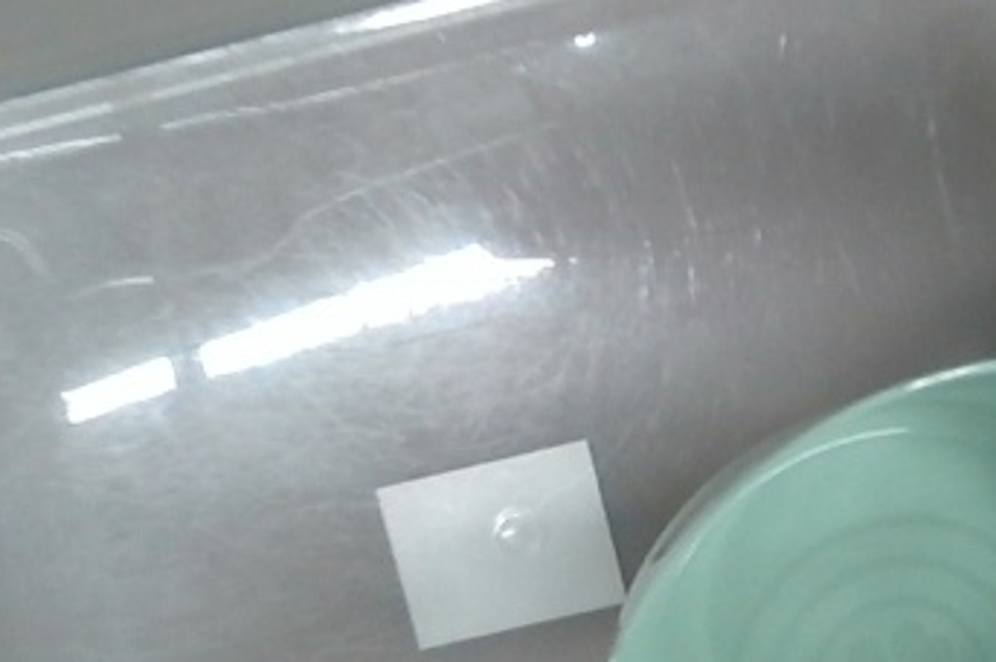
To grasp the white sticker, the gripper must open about 44 mm.
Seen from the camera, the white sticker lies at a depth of 233 mm.
